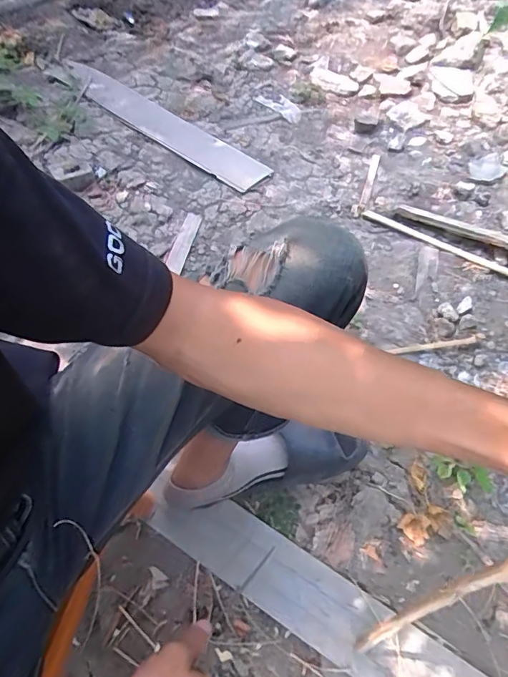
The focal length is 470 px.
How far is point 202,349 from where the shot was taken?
0.356m

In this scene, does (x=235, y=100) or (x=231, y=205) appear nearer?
(x=231, y=205)

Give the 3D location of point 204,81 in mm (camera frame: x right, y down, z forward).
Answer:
(-149, -783, 1437)

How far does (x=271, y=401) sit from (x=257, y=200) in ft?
2.990

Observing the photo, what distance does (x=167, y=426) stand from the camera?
0.481 m

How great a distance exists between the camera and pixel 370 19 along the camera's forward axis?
59.92 inches

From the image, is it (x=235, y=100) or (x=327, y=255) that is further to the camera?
(x=235, y=100)

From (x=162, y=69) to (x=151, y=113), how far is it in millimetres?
250

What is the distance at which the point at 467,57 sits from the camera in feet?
4.534

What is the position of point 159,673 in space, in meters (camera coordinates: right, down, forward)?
(-0.072, 0.256, 0.362)

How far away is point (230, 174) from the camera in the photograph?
120.8 centimetres

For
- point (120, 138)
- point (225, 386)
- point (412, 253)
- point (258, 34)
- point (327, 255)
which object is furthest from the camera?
point (258, 34)

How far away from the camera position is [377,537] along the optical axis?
0.786 meters

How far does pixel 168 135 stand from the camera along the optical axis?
50.71 inches

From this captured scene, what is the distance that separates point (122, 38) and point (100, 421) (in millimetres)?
1637

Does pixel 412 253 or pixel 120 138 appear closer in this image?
pixel 412 253

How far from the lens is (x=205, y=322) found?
0.353 meters

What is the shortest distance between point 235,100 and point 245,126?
0.412ft

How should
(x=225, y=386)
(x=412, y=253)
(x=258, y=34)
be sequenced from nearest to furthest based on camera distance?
(x=225, y=386), (x=412, y=253), (x=258, y=34)

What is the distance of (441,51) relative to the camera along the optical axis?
55.47 inches

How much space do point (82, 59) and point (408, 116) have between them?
1049mm

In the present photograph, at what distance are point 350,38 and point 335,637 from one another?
5.324ft

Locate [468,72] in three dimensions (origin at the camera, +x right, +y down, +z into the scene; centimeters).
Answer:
(62.4, -77.4, 137.5)
